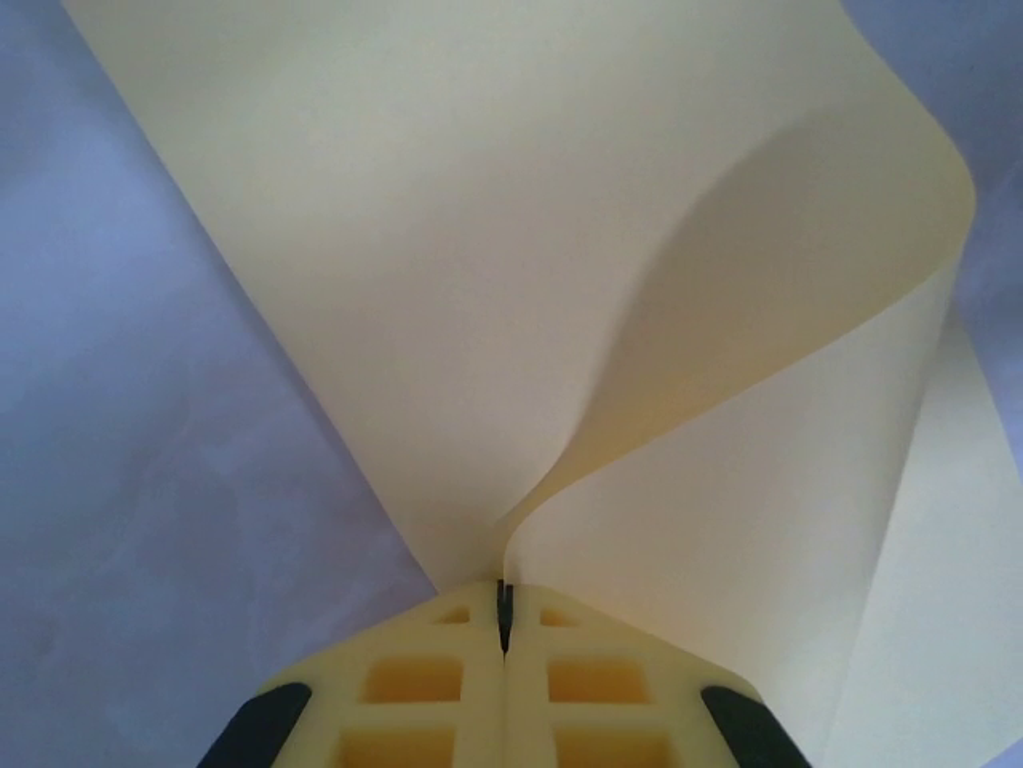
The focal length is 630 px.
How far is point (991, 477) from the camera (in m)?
0.112
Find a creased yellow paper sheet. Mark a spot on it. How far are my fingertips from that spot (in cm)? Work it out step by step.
Where the fingertips would meet: at (506, 619), depth ≈ 9.4 cm
Creased yellow paper sheet: at (601, 268), depth ≈ 9.2 cm
Ahead = object depth − fingertip depth = 9.2 − 9.4 = -0.2 cm
Right of the fingertips ≈ 1.4 cm
Down from the fingertips ≈ -5.2 cm
Total distance = √(ahead² + right² + down²) = √((-0.2)² + 1.4² + (-5.2)²) = 5.4 cm
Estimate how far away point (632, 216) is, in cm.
9.2
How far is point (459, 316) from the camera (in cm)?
8.8
